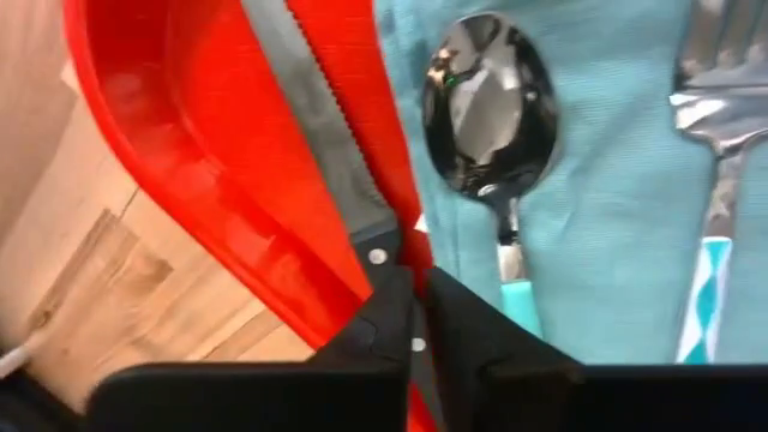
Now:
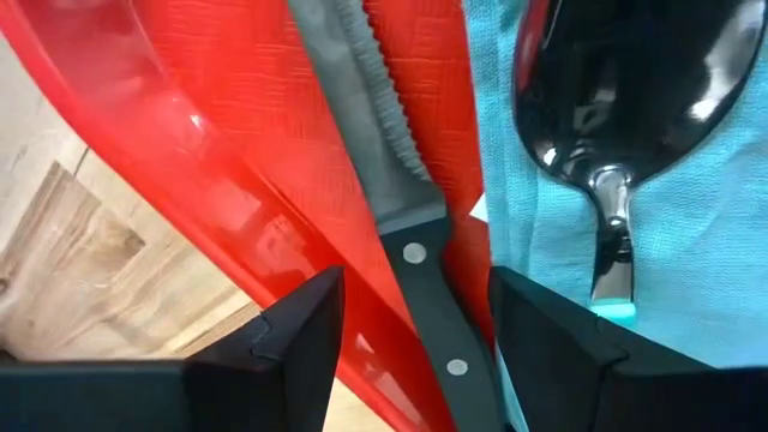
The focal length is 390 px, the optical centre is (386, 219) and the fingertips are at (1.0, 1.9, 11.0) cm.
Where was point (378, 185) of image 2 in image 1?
[350, 209]
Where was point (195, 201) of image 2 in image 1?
[219, 229]
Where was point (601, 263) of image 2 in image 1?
[504, 255]
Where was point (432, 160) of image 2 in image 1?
[384, 190]
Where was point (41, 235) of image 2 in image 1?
[86, 269]
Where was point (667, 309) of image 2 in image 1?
[552, 283]
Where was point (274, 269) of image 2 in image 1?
[279, 279]
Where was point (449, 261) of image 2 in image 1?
[402, 260]
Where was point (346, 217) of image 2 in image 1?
[328, 236]
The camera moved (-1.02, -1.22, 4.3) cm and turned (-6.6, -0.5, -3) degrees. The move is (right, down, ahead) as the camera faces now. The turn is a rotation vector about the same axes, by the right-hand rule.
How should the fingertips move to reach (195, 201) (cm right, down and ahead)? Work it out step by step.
Same point in image 1: (219, 229)
Lens distortion: small
Without the rotation = (219, 229) rotated by (6.6, 0.5, 3) degrees = (223, 175)
Shift in x = 223 − 195 = 28 px
Pixels from centre = 223 − 386 = -163 px
Depth = (focal length × move right − pixels from centre × move ahead) / shift = (390 × (-1.02) − (-163) × 4.3) / 28 = (-397.8 − (-700.9)) / 28 = 303.1 / 28 = 10.8 cm
Right of the camera = (x − centre x) × depth / focal length = (195 − 386) × 10.8 / 390 = -5.3 cm
Down from the camera = (y − centre y) × depth / focal length = (201 − 219) × 10.8 / 390 = -0.5 cm
From the fingertips = (right, down, depth) − fingertips = (-5.3, -0.5, 10.8) − (1.0, 1.9, 11.0) = (-6.3, -2.4, -0.2) cm
Between the fingers? no
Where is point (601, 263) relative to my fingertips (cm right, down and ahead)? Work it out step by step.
Same point in image 1: (504, 255)
Lens distortion: small
Without the rotation = (504, 255) rotated by (6.6, 0.5, 3) degrees = (506, 216)
Shift in x = 506 − 601 = -95 px
Pixels from centre = 506 − 386 = 120 px
Depth = (focal length × move right − pixels from centre × move ahead) / shift = (390 × (-1.02) − 120 × 4.3) / (-95) = (-397.8 − 516) / (-95) = -913.8 / (-95) = 9.6 cm
Right of the camera = (x − centre x) × depth / focal length = (601 − 386) × 9.6 / 390 = 5.3 cm
Down from the camera = (y − centre y) × depth / focal length = (263 − 219) × 9.6 / 390 = 1.1 cm
From the fingertips = (right, down, depth) − fingertips = (5.3, 1.1, 9.6) − (1.0, 1.9, 11.0) = (4.3, -0.8, -1.4) cm
Between the fingers? maybe
